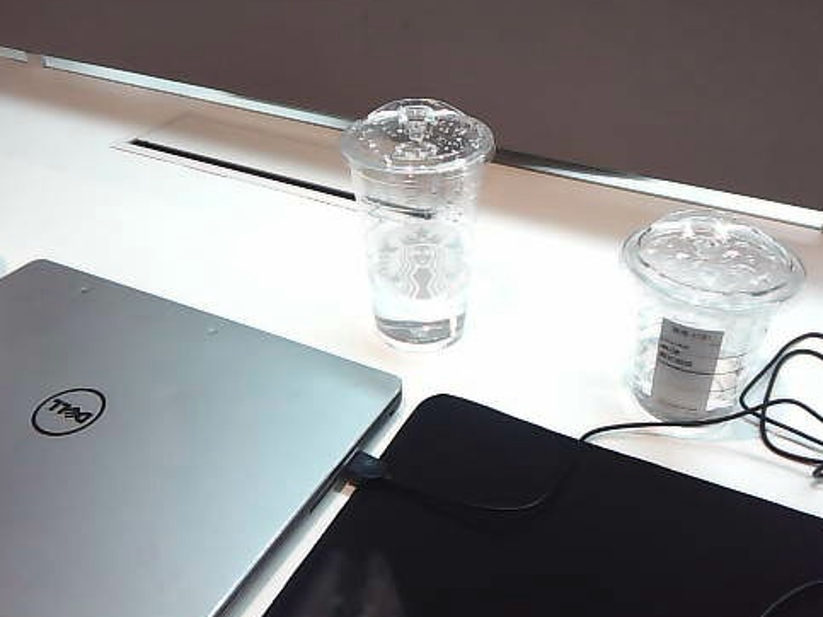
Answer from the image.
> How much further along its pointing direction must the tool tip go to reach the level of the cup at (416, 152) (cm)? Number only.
37.4
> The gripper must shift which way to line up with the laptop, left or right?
left
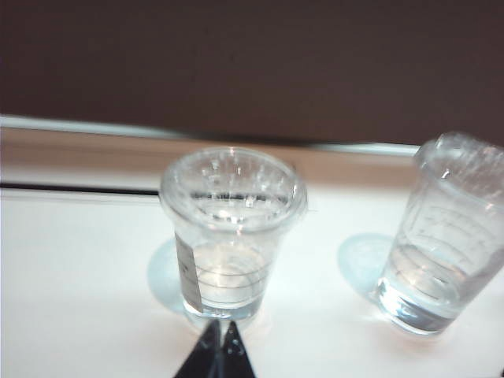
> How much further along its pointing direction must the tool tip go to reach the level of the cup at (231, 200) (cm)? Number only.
14.2
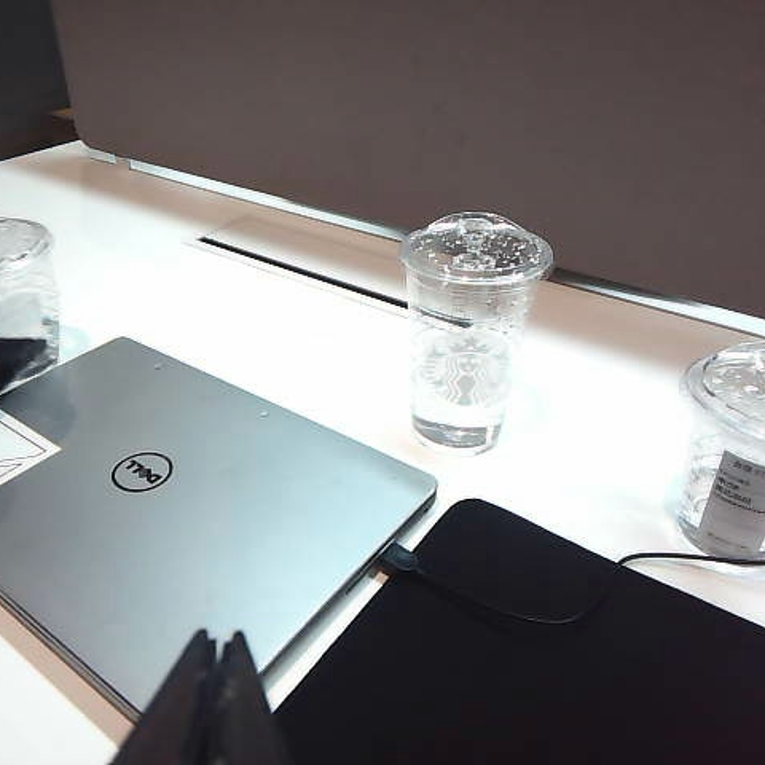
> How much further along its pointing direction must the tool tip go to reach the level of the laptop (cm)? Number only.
29.7
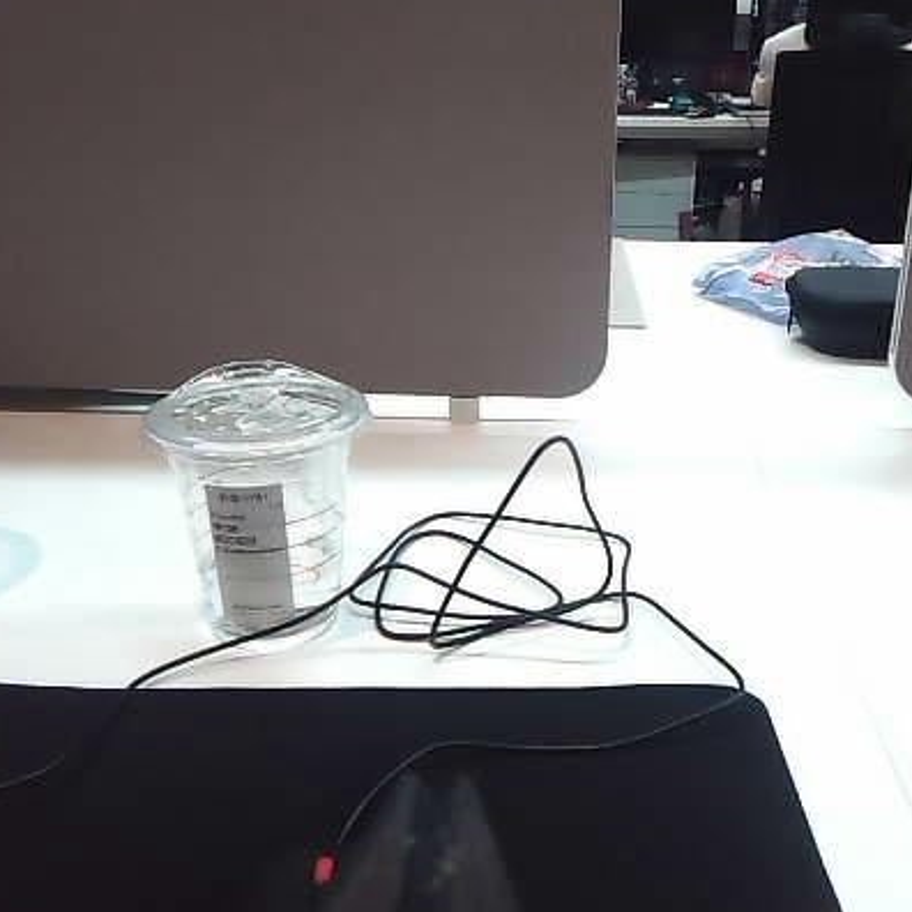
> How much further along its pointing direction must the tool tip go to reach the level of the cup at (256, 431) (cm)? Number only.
30.5
